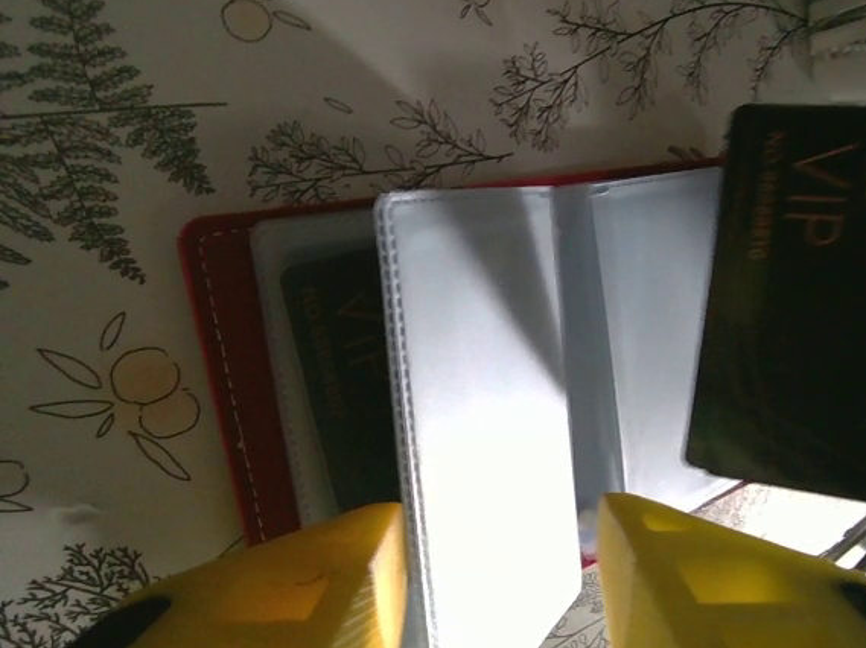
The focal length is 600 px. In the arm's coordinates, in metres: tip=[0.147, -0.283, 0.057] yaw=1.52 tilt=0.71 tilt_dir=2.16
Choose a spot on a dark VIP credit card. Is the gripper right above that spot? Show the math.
Dark VIP credit card: pixel (846, 225)
Going straight down, the gripper lands at: (464, 503)
Offset right in the image ≈ 0.068 m
Offset up in the image ≈ 0.048 m
Image right, in the arm's axes = (cos(yaw), sin(yaw)) = (cos(1.52), sin(1.52)) = (0.051, 0.999)
Image up, in the arm's axes = (-sin(yaw), cos(yaw)) = (-0.999, 0.051)
Move = offset right * image right + offset up * image up = 0.068 * (0.051, 0.999) + 0.048 * (-0.999, 0.051) = (-0.044, 0.070) m
New position = tip + move = (0.147, -0.283) + (-0.044, 0.070) = (0.103, -0.213) m
Distance to move = sqrt((-0.044)^2 + 0.070^2) = 0.083 m
Lined up (within 0.02 m)? 0.083 >= 0.02, so no
